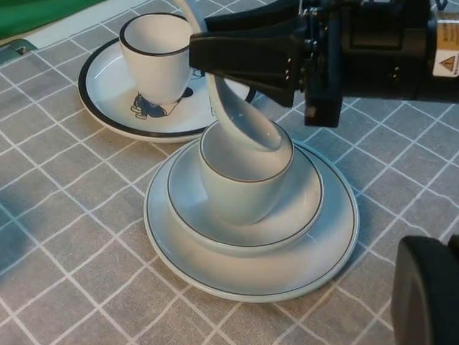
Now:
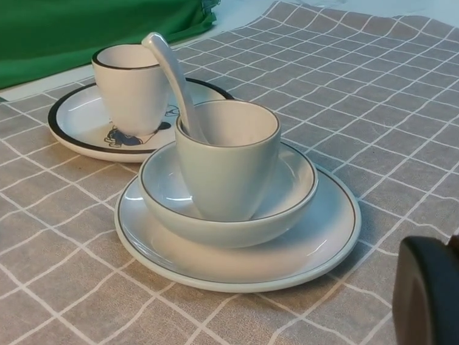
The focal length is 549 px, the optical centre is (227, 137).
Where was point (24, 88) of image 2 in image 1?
[51, 29]
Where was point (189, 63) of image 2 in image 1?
[211, 0]
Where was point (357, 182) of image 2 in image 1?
[361, 171]
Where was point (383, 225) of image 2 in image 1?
[379, 224]
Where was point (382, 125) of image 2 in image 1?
hidden
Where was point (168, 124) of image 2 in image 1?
[191, 91]
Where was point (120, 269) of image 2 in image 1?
[149, 264]
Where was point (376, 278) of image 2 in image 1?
[365, 284]
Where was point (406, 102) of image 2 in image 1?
hidden
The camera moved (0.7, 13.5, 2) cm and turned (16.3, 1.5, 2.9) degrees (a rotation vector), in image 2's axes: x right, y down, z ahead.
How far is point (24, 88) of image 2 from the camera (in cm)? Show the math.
Match in image 1: (51, 29)
Lens distortion: small
With the camera's turn undone = (51, 29) rotated by (-16.3, -1.5, -2.9) degrees = (36, 196)
Shift in y = 196 − 88 = 108 px
Pixels from centre = 196 − 137 = 59 px
Depth = (focal length × move down − pixels from centre × move ahead) / shift = (549 × 13.5 − 59 × 2) / 108 = (7411.5 − 118) / 108 = 7293.5 / 108 = 67.5 cm
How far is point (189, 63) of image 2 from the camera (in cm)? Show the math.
Match in image 1: (211, 0)
Lens distortion: small
With the camera's turn undone = (211, 0) rotated by (-16.3, -1.5, -2.9) degrees = (194, 160)
Shift in y = 160 − 63 = 97 px
Pixels from centre = 160 − 137 = 23 px
Depth = (focal length × move down − pixels from centre × move ahead) / shift = (549 × 13.5 − 23 × 2) / 97 = (7411.5 − 46) / 97 = 7365.5 / 97 = 75.9 cm
